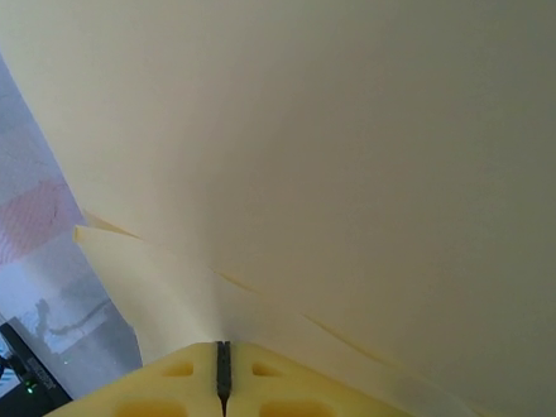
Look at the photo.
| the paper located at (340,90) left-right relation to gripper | right |
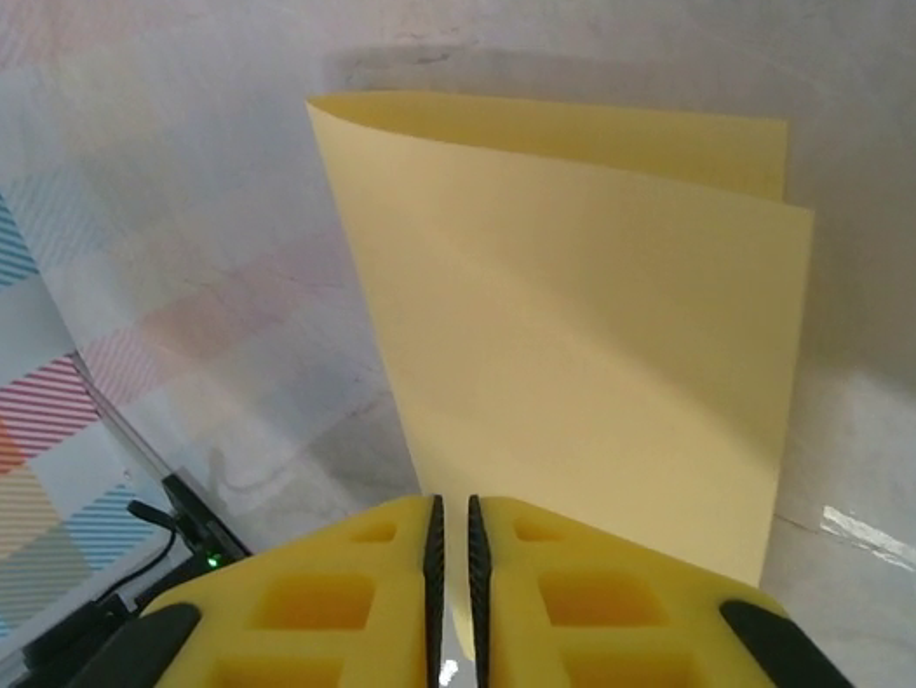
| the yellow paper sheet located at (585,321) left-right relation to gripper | right |
